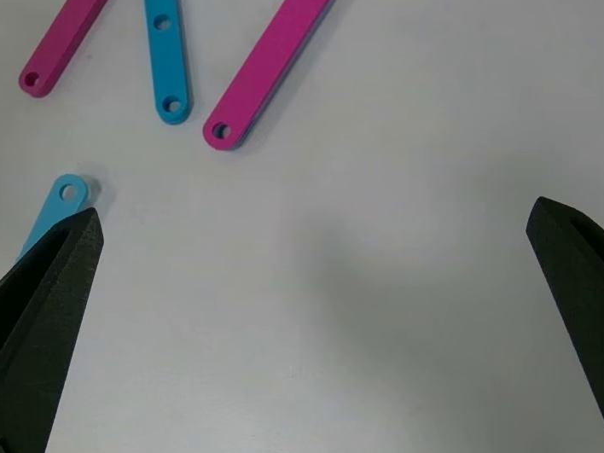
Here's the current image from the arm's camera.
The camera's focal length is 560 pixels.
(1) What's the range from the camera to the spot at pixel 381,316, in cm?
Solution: 26.1
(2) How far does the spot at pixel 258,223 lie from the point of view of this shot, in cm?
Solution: 28.0
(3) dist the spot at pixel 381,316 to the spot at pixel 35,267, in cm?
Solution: 18.8
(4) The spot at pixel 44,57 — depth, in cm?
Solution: 30.8
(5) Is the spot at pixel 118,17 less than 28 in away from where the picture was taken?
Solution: yes
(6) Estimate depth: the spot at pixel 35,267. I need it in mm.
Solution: 97
